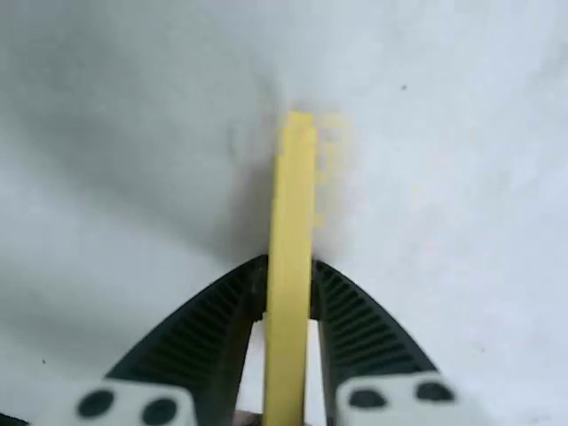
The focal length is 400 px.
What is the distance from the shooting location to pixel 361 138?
0.366 feet

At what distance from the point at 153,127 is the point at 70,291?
8.7cm

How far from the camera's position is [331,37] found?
0.315 feet

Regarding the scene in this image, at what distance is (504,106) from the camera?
0.103 meters

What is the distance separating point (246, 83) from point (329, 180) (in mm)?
38

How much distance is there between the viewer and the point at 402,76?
10.0 cm

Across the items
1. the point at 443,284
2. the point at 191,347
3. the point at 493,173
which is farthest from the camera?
the point at 443,284

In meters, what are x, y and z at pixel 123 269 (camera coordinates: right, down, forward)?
(-0.058, 0.023, 0.150)

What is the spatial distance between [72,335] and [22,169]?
88 millimetres

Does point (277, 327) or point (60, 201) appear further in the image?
point (60, 201)

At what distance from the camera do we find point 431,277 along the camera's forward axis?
0.468 ft

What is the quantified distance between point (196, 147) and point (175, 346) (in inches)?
2.14

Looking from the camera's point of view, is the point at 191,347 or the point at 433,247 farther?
the point at 433,247

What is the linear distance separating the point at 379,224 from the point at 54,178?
0.104m

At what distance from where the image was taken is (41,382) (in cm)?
20.8

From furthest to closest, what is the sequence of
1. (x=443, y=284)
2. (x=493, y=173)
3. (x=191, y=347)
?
(x=443, y=284) > (x=493, y=173) > (x=191, y=347)

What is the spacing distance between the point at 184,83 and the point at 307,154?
0.037 meters

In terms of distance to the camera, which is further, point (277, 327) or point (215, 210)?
point (215, 210)

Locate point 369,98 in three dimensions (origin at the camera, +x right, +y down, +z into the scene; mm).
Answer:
(23, -28, 104)

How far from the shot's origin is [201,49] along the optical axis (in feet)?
0.324

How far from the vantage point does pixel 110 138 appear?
116 millimetres

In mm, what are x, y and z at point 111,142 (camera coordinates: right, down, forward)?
(-48, -19, 117)

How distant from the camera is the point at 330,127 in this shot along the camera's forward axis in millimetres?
110
